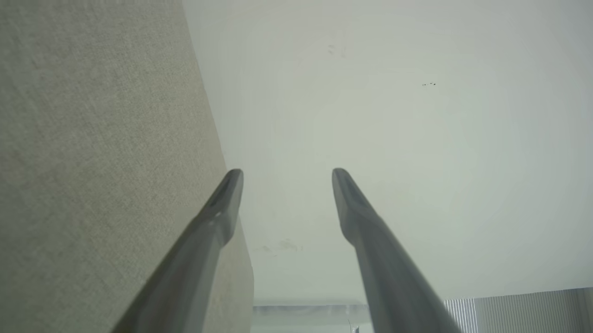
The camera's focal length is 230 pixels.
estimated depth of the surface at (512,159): 27.0 inches
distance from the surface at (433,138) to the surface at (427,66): 8.3 inches
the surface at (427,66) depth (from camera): 21.4 inches
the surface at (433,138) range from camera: 25.5 inches
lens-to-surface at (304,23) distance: 19.3 inches
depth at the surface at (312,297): 42.3 inches
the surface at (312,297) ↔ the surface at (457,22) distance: 46.1 inches
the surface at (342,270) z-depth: 39.5 inches
